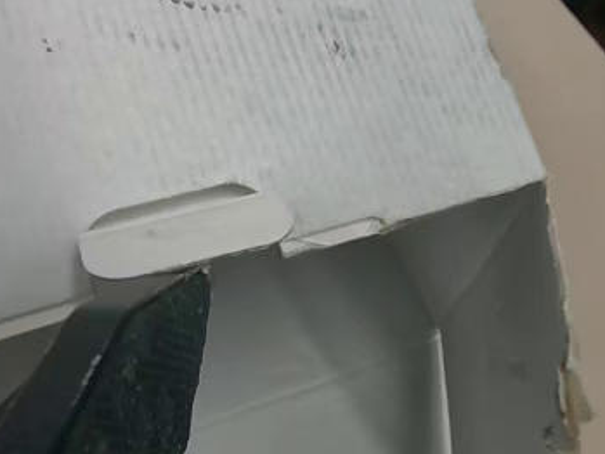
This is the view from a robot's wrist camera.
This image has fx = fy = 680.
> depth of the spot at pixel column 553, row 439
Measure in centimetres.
13.0 centimetres.
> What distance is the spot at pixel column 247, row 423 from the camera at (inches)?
The depth is 7.7 inches.
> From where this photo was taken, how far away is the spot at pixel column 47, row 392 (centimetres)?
About 6.8 centimetres.
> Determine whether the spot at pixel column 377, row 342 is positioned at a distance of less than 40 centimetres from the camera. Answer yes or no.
yes
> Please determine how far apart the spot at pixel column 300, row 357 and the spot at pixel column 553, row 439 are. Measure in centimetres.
It comes to 9.1 centimetres.
